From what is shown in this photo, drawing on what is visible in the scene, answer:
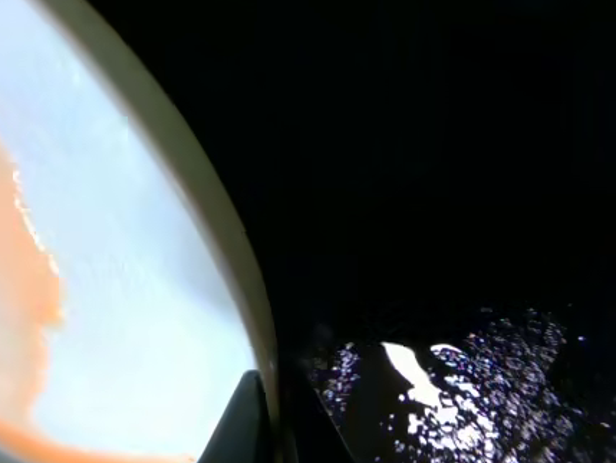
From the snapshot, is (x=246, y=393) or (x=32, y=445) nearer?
(x=246, y=393)

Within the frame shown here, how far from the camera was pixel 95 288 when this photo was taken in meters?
0.12

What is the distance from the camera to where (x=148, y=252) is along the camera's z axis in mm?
110

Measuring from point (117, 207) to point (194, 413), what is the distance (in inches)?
2.24

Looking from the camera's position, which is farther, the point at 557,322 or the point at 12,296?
the point at 12,296

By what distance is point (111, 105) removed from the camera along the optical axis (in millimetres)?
99

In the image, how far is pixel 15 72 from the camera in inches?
3.93

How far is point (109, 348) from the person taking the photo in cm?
12.3

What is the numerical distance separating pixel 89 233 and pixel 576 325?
109 mm

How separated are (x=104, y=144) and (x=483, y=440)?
10.8cm

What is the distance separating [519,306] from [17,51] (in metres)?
0.12

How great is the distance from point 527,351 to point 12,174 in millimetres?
126

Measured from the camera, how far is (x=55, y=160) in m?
0.11

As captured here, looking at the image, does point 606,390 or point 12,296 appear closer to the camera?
point 606,390

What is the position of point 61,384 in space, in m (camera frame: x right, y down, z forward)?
(-0.073, 0.045, 0.131)

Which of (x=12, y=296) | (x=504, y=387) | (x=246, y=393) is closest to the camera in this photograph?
(x=246, y=393)

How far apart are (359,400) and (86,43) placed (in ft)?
0.34

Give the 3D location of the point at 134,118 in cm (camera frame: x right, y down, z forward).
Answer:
(-3.8, -2.5, 9.9)

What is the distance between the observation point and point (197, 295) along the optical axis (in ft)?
0.36

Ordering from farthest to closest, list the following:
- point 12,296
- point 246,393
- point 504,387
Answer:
point 12,296
point 504,387
point 246,393

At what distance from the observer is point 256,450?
0.210 ft

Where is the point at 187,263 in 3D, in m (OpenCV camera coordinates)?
(-0.029, 0.008, 0.108)

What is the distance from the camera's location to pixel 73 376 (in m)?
0.13
